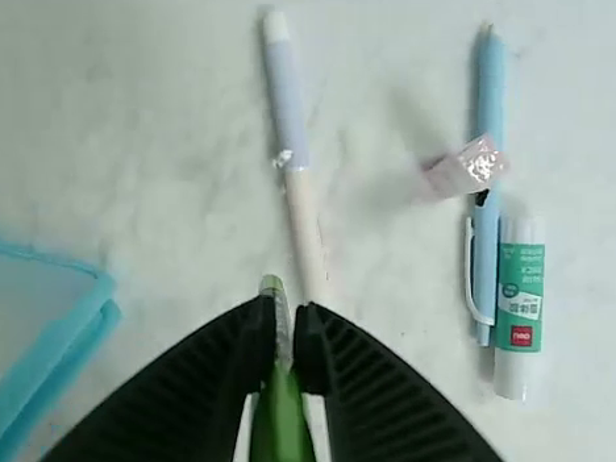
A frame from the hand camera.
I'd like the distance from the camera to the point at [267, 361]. Roughly 13.2 centimeters from the viewpoint.
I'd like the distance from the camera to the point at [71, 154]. Roughly 29.4 centimeters from the viewpoint.
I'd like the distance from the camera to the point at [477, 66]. Roughly 28.9 centimeters from the viewpoint.
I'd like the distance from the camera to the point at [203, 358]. Roughly 11.6 centimeters from the viewpoint.
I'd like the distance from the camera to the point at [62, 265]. Roughly 29.5 centimeters from the viewpoint.
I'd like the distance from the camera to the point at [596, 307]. Roughly 29.3 centimeters from the viewpoint.
